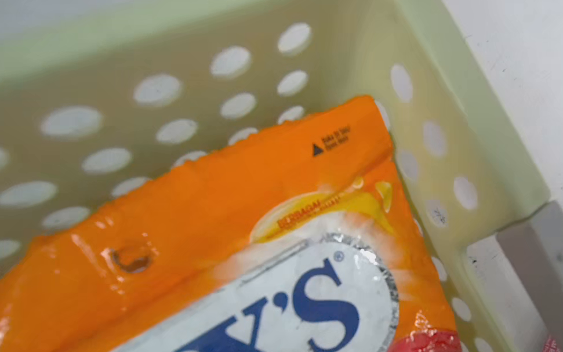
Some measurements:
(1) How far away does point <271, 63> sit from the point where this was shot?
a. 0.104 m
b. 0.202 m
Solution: a
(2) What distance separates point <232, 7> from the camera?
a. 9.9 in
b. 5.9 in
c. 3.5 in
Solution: c
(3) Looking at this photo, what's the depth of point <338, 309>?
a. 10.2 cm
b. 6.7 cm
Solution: a
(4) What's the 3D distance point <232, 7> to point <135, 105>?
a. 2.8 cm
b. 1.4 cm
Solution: a
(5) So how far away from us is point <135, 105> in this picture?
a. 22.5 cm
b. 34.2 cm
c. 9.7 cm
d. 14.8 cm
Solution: c
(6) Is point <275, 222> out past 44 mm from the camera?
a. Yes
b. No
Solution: a
